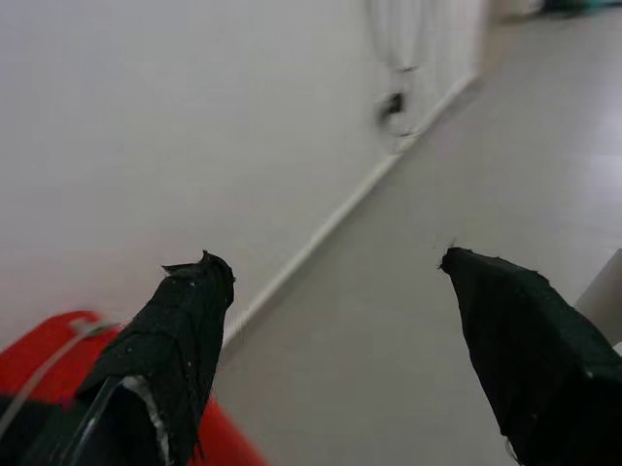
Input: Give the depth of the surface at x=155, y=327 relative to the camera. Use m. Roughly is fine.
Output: The surface at x=155, y=327 sits 0.07 m from the camera.
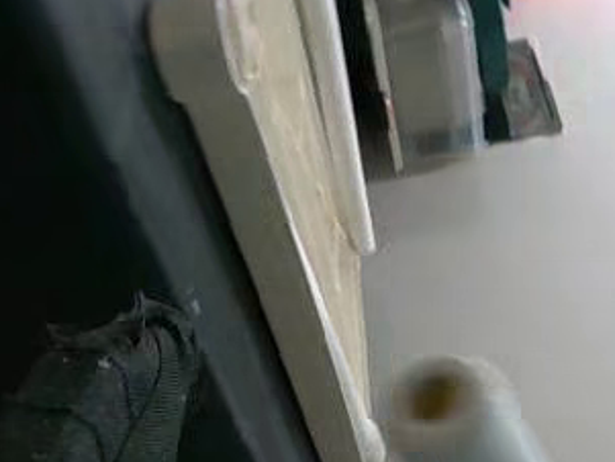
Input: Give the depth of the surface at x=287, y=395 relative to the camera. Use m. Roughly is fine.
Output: The surface at x=287, y=395 sits 0.53 m from the camera.
